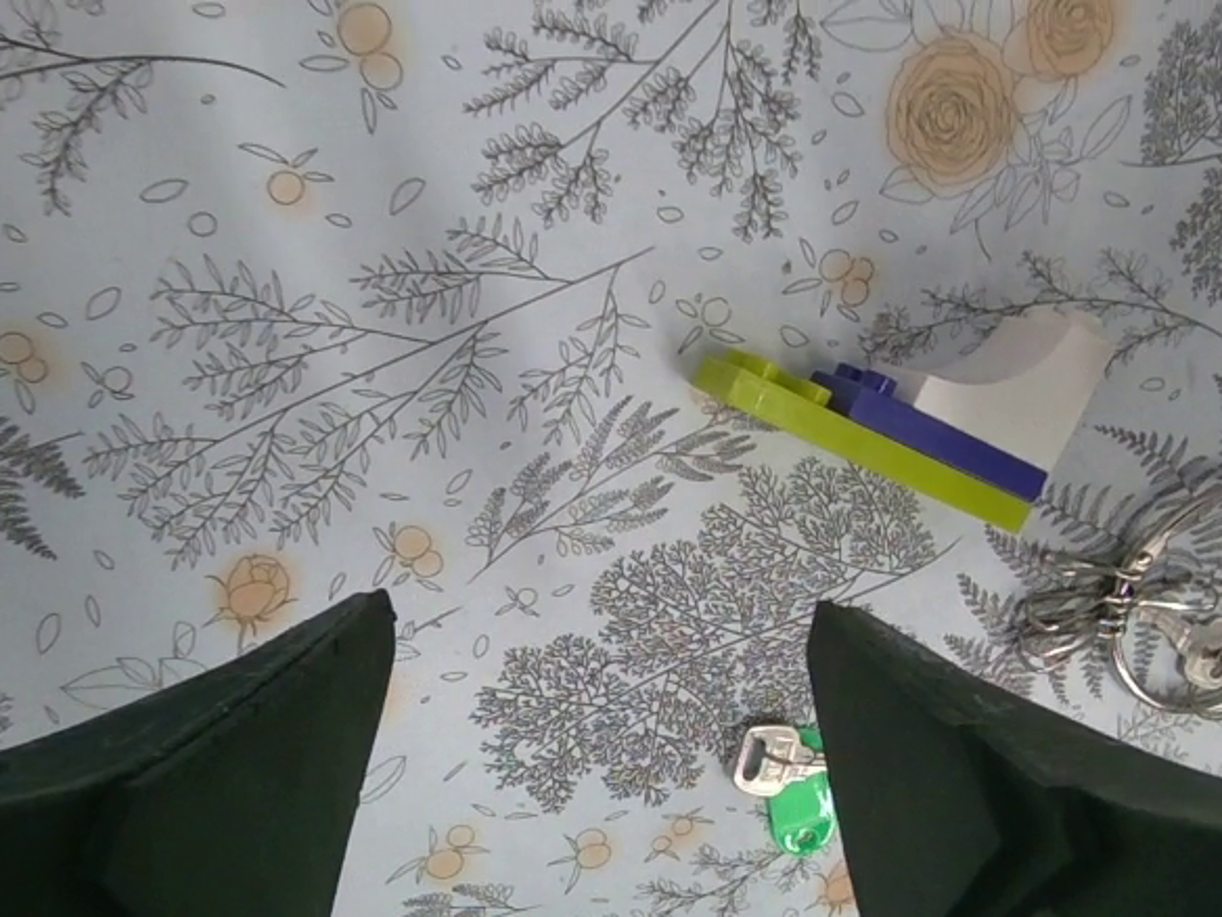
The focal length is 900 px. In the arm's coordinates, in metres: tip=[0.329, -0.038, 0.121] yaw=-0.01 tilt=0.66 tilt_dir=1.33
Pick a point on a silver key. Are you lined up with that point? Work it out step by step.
Silver key: pixel (777, 758)
Going straight down, the gripper lands at: (528, 488)
Error right in the picture ~ 0.078 m
Error up in the picture ~ -0.090 m
Picture right, in the arm's axes = (cos(yaw), sin(yaw)) = (cos(-0.01), sin(-0.01)) = (1.000, -0.010)
Picture up, in the arm's axes = (-sin(yaw), cos(yaw)) = (0.010, 1.000)
Move = error right * picture right + error up * picture up = 0.078 * (1.000, -0.010) + (-0.090) * (0.010, 1.000) = (0.077, -0.091) m
Goal = tip + move = (0.329, -0.038) + (0.077, -0.091) = (0.406, -0.129) m
Length of the move = sqrt(0.077**2 + (-0.091)**2) = 0.119 m
Lined up (within 0.02 m)? 0.119 >= 0.02, so no
